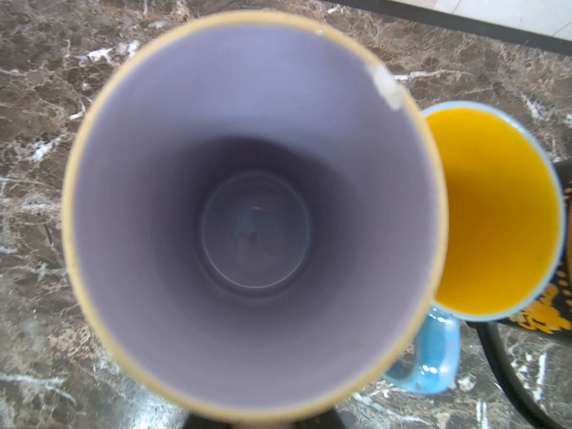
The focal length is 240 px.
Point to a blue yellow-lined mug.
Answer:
[492,215]

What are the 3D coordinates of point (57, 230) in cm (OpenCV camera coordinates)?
(-18.5, 1.2, 17.7)

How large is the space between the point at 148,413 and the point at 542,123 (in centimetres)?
43.7

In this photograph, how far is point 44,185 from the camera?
0.18m

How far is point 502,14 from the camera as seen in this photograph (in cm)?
28.1

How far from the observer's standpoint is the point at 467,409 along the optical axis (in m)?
0.23

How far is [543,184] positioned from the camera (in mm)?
121

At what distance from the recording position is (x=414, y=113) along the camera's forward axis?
0.186 feet

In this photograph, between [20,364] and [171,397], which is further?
[20,364]

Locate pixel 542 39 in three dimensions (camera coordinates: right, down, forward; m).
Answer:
(0.270, -0.174, 0.279)

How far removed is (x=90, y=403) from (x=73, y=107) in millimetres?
224

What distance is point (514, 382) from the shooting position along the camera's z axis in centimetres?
18.6

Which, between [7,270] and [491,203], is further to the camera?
[7,270]

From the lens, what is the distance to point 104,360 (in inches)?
6.93

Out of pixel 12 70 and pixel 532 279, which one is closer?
pixel 532 279

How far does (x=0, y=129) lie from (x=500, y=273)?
0.35 m

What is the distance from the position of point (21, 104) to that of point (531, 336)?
489 millimetres

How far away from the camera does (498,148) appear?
0.412ft
